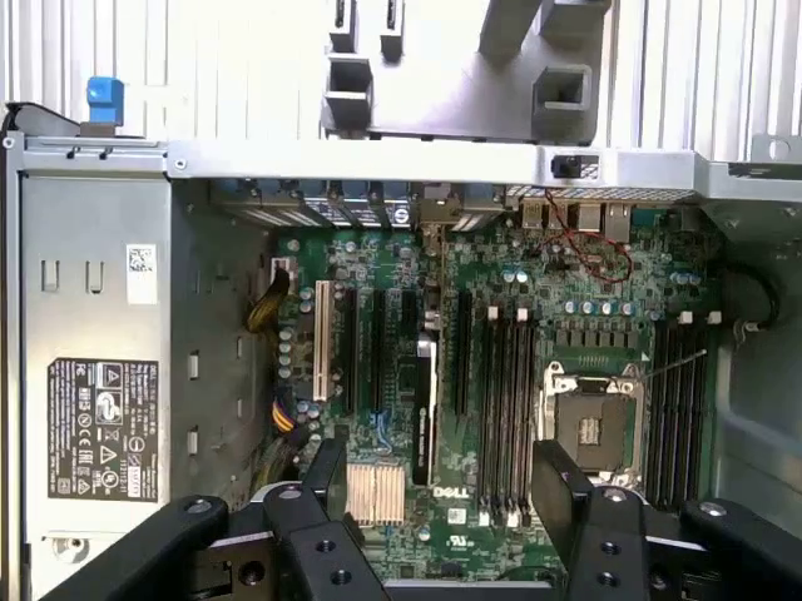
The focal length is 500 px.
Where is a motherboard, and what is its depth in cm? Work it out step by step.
Position in the image: (494, 356)
Edge pixels: (276, 395), (710, 387)
Apparent span = √((710 − 276)² + (395 − 387)²) = 434 px
Real span ≈ 31.0 cm
Distance from the camera = focal length × real span ÷ apparent span = 500 × 31.0 ÷ 434 = 35.7 cm
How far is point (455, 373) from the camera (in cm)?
35.7
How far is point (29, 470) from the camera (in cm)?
21.5
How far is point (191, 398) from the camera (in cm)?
23.8
